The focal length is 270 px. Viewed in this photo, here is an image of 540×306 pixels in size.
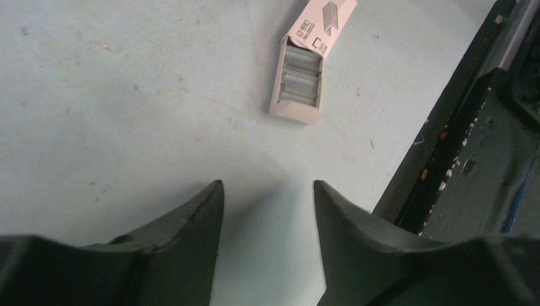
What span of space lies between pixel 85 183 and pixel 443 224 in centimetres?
22.2

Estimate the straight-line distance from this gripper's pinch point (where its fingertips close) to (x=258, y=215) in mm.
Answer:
20

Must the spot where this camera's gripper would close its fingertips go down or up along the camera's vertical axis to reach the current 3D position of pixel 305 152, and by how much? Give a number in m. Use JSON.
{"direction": "up", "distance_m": 0.019}

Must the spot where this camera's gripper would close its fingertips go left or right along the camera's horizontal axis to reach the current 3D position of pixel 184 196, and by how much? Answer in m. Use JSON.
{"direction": "left", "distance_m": 0.045}

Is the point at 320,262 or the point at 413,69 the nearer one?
the point at 320,262

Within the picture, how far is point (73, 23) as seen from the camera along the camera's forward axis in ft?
0.510

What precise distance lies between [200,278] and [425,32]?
10.29 inches

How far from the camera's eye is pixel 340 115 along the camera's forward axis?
7.50 inches

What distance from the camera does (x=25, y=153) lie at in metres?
0.132

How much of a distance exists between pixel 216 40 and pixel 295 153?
0.296ft

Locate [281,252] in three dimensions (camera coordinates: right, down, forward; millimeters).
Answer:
(6, 56, 155)

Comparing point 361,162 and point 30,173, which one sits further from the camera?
point 361,162

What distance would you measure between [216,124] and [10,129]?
0.100 meters

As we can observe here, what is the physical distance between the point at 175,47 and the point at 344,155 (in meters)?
0.128

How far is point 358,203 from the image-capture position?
177 millimetres

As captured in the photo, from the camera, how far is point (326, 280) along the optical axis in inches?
4.54

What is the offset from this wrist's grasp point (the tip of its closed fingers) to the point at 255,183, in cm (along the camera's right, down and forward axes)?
(-0.8, -0.1, 1.2)

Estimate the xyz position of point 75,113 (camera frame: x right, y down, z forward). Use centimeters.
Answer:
(-10.4, -2.1, 14.3)

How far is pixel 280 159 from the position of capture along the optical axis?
16.9 cm

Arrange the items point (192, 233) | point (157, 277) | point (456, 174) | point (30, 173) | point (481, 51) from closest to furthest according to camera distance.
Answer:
point (157, 277) → point (192, 233) → point (30, 173) → point (456, 174) → point (481, 51)

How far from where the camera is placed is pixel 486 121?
22.8 centimetres

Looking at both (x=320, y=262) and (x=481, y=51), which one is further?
(x=481, y=51)

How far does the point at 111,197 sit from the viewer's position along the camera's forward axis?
5.43 inches

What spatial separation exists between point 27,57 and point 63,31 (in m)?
0.023

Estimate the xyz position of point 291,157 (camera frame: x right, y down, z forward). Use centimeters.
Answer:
(1.2, 0.2, 17.2)

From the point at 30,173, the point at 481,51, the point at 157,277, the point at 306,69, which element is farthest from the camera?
the point at 481,51

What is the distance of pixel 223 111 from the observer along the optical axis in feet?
0.547
